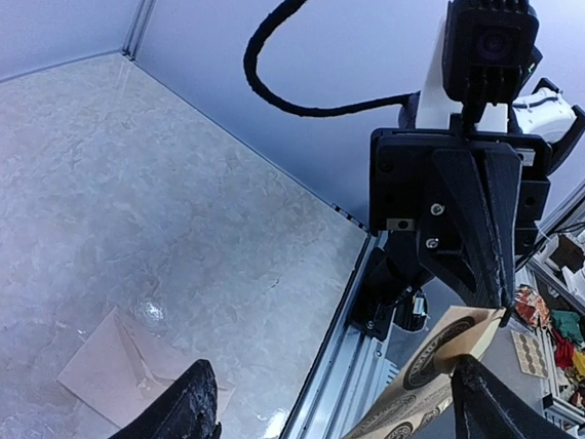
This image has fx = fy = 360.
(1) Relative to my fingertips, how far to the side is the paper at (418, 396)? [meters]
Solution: 0.027 meters right.
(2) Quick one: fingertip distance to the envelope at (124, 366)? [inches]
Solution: Approximately 12.6 inches.
